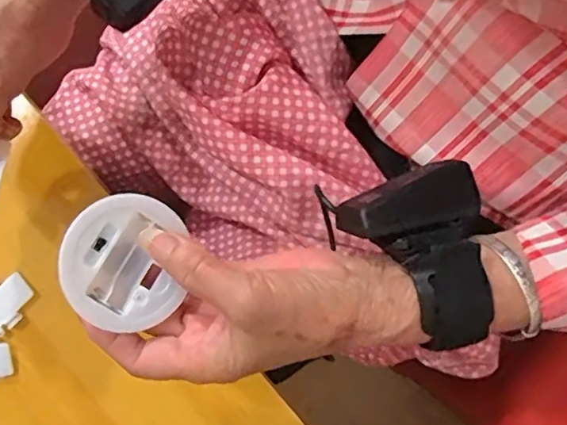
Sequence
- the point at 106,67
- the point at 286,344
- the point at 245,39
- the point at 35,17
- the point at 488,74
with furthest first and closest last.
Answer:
the point at 106,67, the point at 245,39, the point at 488,74, the point at 35,17, the point at 286,344

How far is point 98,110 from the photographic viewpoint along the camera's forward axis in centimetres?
42.8

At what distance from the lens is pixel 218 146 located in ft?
1.189

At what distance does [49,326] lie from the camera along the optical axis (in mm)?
374

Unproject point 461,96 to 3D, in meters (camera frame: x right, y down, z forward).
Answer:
(0.106, -0.071, 0.350)

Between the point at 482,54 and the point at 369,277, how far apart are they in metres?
0.144

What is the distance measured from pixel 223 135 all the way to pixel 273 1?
0.107 metres

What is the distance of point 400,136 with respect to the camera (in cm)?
38.0

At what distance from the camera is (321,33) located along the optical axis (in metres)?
0.389

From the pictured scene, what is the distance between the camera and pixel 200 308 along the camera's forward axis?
0.970 ft

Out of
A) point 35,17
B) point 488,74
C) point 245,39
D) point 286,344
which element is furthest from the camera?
point 245,39

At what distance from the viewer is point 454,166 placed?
0.306 meters

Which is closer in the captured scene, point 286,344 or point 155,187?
point 286,344

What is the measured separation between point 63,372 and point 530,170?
33.0 cm

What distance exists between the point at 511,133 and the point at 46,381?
0.342m

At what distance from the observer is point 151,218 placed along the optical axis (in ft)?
0.914

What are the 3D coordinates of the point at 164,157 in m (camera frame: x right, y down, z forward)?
(-0.095, -0.044, 0.430)

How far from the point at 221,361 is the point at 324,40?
0.235 metres

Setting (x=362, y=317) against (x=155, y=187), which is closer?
(x=362, y=317)

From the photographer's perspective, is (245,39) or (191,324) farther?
(245,39)

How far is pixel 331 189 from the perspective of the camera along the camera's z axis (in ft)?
1.191

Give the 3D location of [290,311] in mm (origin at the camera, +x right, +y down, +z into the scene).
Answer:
(2, 44, 254)

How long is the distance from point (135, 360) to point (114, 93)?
228 millimetres
